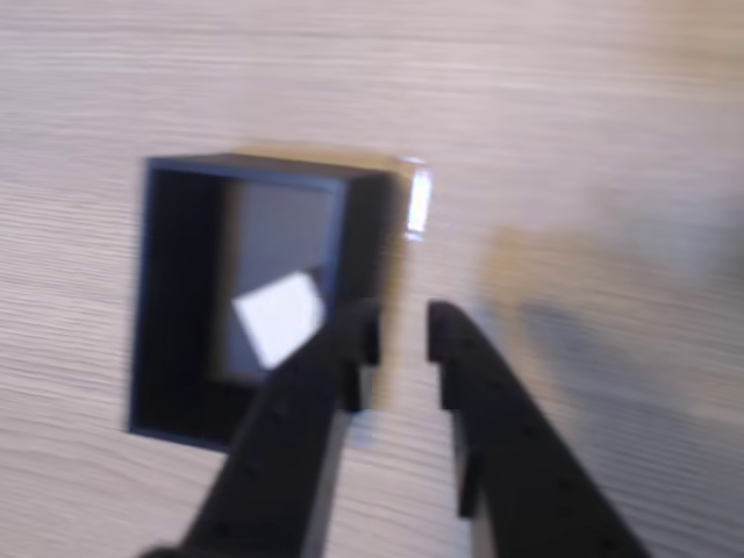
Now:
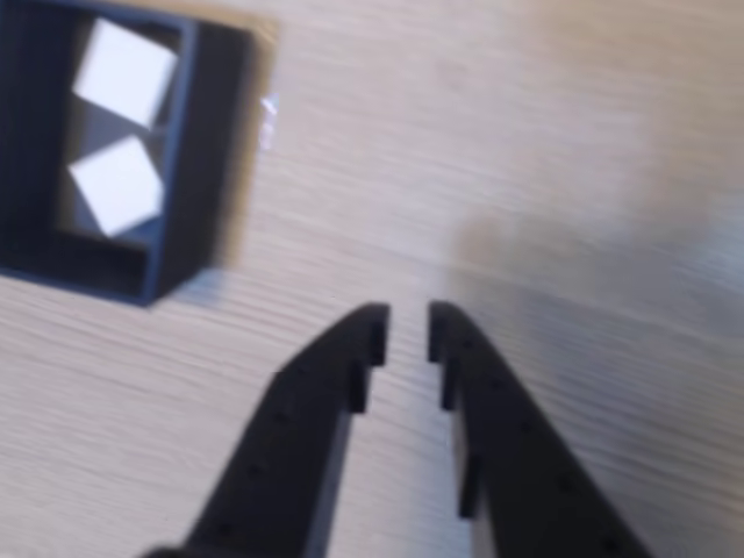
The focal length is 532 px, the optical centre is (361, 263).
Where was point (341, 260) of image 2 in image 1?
hidden
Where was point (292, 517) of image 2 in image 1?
on the gripper
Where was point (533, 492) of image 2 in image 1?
on the gripper
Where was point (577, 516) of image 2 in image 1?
on the gripper
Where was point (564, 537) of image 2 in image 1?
on the gripper
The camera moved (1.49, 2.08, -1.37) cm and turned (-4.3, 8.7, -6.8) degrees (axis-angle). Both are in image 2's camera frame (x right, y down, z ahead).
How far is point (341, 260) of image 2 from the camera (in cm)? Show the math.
In image 1: hidden, so can't triangulate
Depth by eye: about 18.9 cm
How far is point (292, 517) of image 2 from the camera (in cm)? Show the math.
In image 1: it moves with the camera, so can't triangulate
Depth by eye: about 6.7 cm
